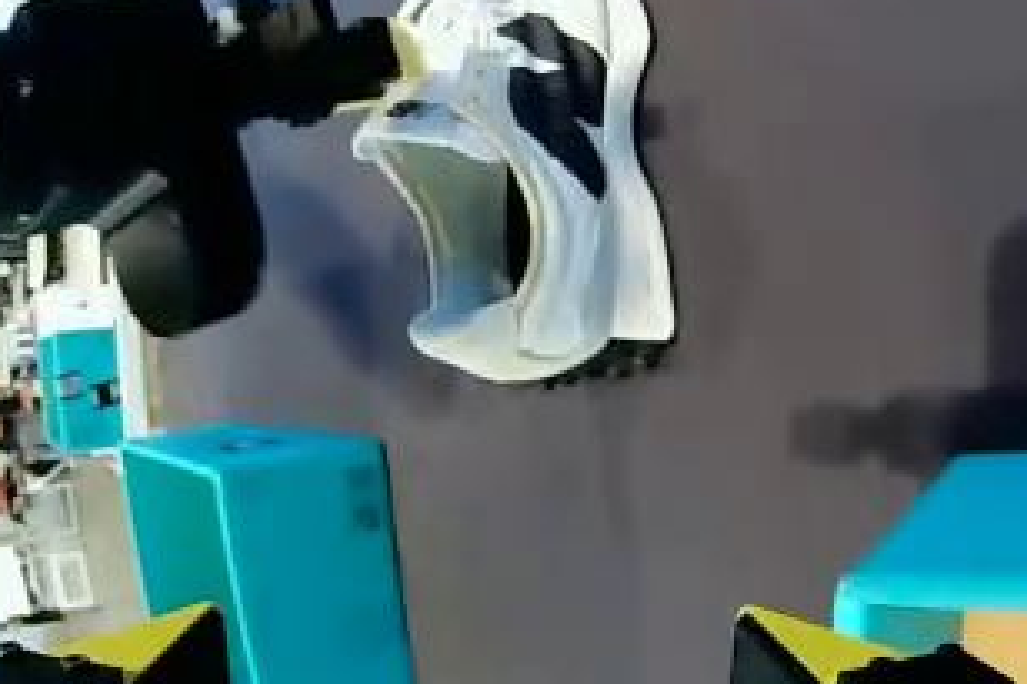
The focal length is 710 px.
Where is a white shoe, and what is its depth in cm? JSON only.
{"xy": [505, 135], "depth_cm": 29.6}
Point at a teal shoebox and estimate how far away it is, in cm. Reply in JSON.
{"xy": [261, 522], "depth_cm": 47.8}
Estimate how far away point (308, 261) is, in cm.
62.4
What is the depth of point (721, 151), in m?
0.313
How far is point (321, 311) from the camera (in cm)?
61.0
